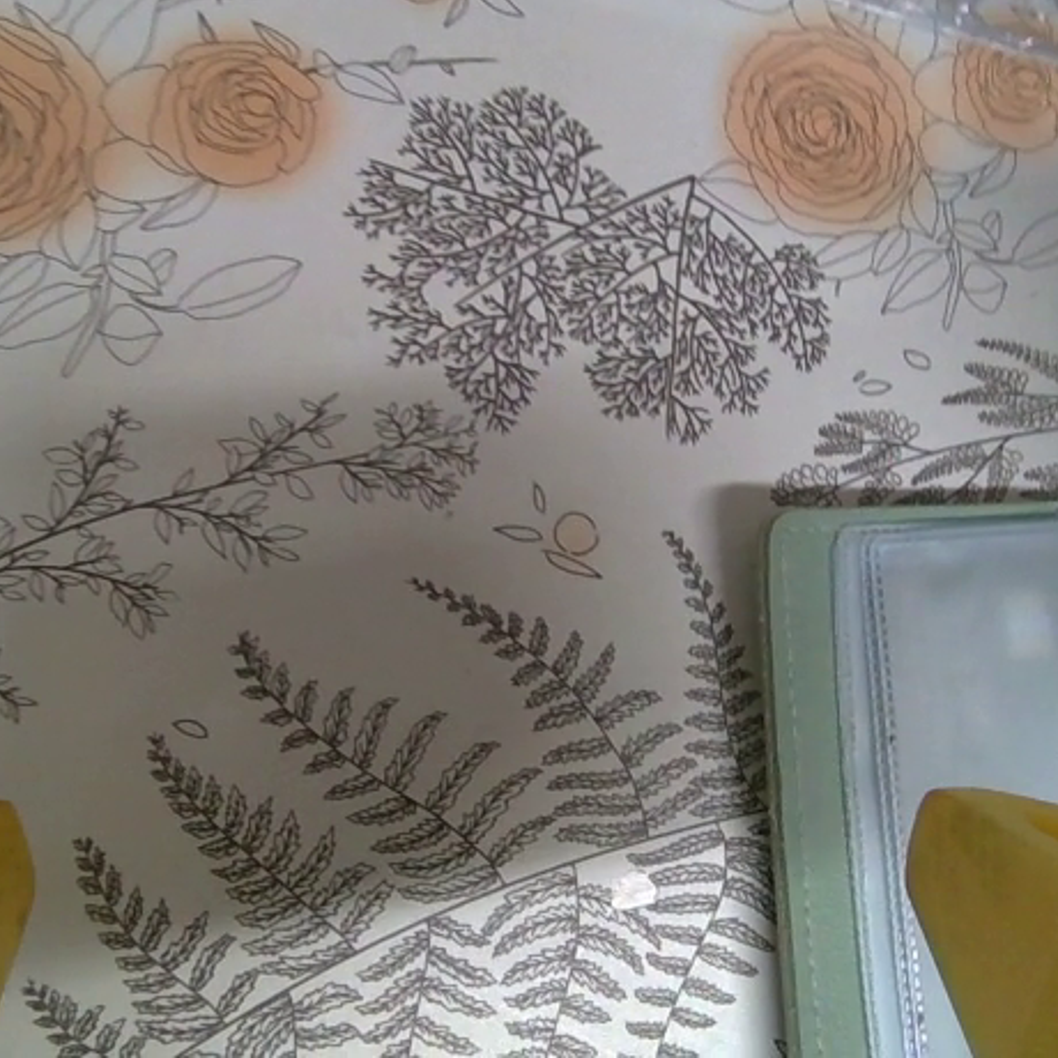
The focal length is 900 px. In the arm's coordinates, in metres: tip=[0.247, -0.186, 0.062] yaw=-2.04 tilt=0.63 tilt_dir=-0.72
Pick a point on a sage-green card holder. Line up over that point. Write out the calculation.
Sage-green card holder: at (955, 645)
Where the gripper would land: (416, 773)
Offset right in the picture: about 0.088 m
Offset up in the picture: about 0.019 m
Picture right, in the arm's axes = (cos(yaw), sin(yaw)) = (cos(-2.04), sin(-2.04)) = (-0.452, -0.892)
Picture up, in the arm's axes = (-sin(yaw), cos(yaw)) = (0.892, -0.452)
Move = offset right * picture right + offset up * picture up = 0.088 * (-0.452, -0.892) + 0.019 * (0.892, -0.452) = (-0.023, -0.087) m
Target = tip + move = (0.247, -0.186) + (-0.023, -0.087) = (0.224, -0.273) m
Length of the move = sqrt((-0.023)^2 + (-0.087)^2) = 0.090 m
Lined up before the move (within 0.02 m)? 0.090 >= 0.02, so no
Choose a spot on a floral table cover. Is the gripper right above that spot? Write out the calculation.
Floral table cover: at (274, 380)
Where the gripper would land: (416, 773)
Offset right in the picture: about -0.023 m
Offset up in the picture: about 0.062 m
Picture right, in the arm's axes = (cos(yaw), sin(yaw)) = (cos(-2.04), sin(-2.04)) = (-0.452, -0.892)
Picture up, in the arm's axes = (-sin(yaw), cos(yaw)) = (0.892, -0.452)
Move = offset right * picture right + offset up * picture up = -0.023 * (-0.452, -0.892) + 0.062 * (0.892, -0.452) = (0.066, -0.008) m
Target = tip + move = (0.247, -0.186) + (0.066, -0.008) = (0.313, -0.194) m
Length of the move = sqrt(0.066^2 + (-0.008)^2) = 0.066 m
Lined up (within 0.02 m)? 0.066 >= 0.02, so no
